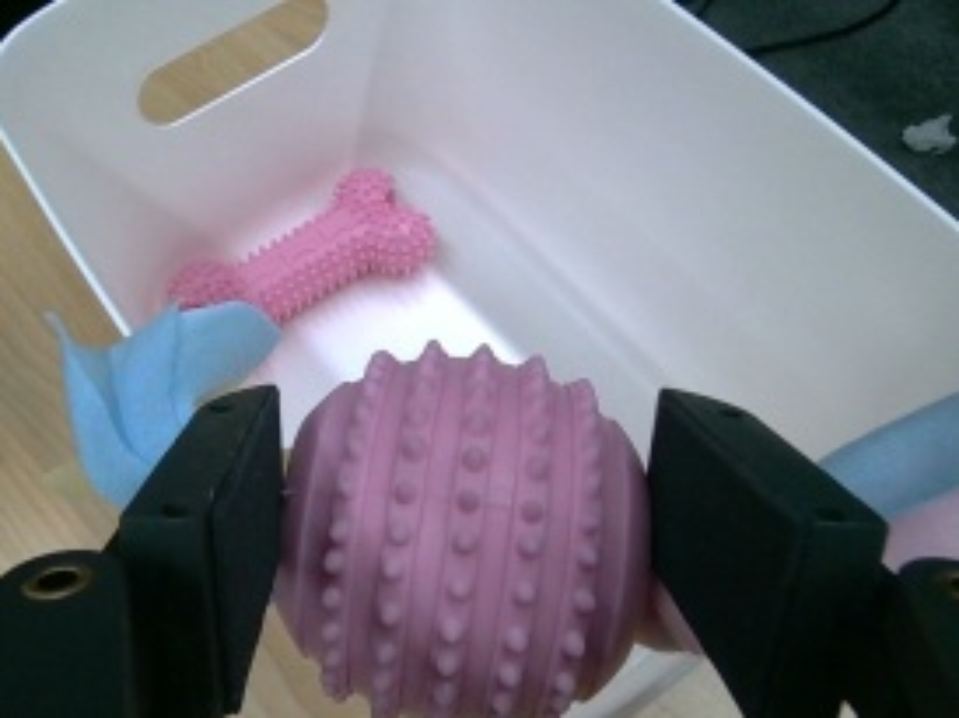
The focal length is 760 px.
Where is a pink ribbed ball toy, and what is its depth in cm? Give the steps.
Pixel: (460, 597)
Edges: (286, 523), (644, 564)
Apparent size = √((644 - 286)² + (564 - 523)²) = 360 px
Physical size ≈ 4.6 cm
Depth = focal length · physical size / apparent size = 760 · 4.6 / 360 = 9.7 cm
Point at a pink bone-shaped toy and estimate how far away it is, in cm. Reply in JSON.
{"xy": [365, 236], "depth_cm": 33.7}
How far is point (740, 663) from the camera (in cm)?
8.1
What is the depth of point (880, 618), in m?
0.071
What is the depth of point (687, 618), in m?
0.092
